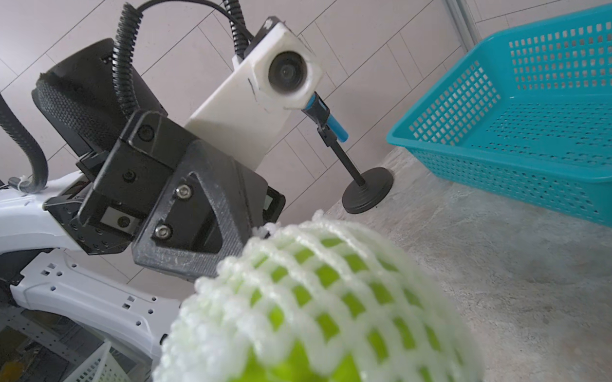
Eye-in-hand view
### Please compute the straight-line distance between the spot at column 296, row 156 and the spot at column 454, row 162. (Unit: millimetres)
Just about 382 millimetres.

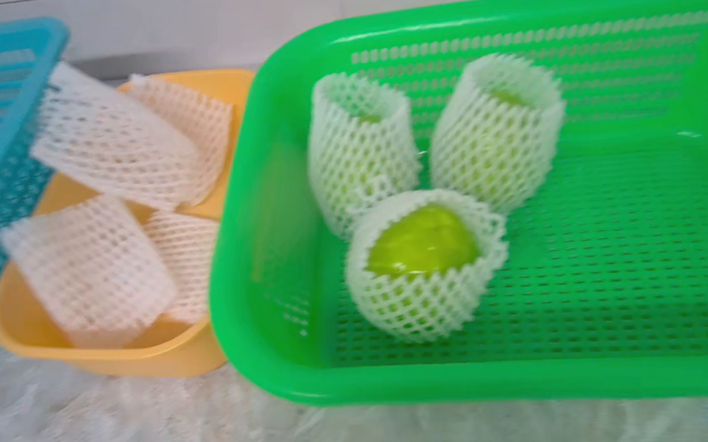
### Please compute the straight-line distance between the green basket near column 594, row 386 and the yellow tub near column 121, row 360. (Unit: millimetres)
Just about 240 millimetres.

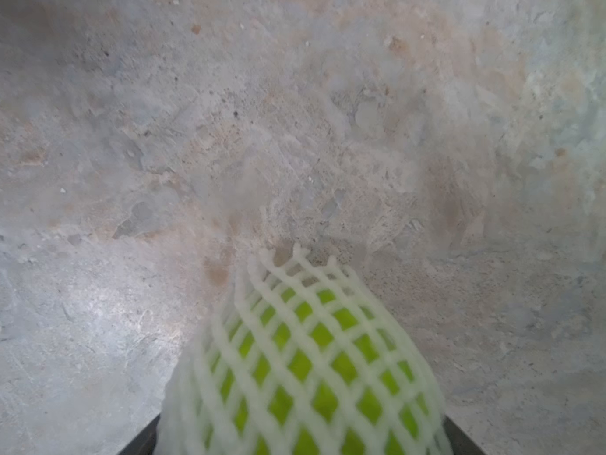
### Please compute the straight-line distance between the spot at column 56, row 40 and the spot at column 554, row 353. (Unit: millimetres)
Just about 267 millimetres.

